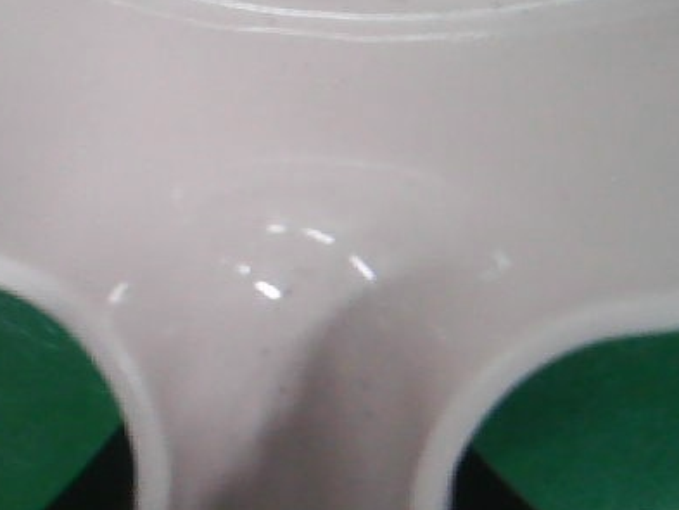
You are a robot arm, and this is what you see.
> Could you tell me how far apart the spot at pixel 339,178 and the point located at 289,424 really are in meters?
Around 0.033 meters.
> How far from the camera would you say the spot at pixel 126,253 is in meters?
Around 0.110 meters.
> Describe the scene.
A glossy, pale pinkish-white surface fills most of the view, with small bright reflections near the middle and a soft shadow below them. Green areas show past its curved edges in the two lower corners. The image is slightly blurry.
> Determine whether the point located at 289,424 is positioned at a distance of less than 0.2 meters from the camera. Write 1 for yes and 0 for no.
1
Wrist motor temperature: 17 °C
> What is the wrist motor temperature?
The wrist motor temperature is 17 °C.
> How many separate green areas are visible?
Two green areas.
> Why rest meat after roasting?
Resting helps the meat keep more of its juices when it is cut.
> Which is farther from the spot the photo was taken from, the spot at pixel 662,374 or the spot at pixel 339,178?
The spot at pixel 662,374.
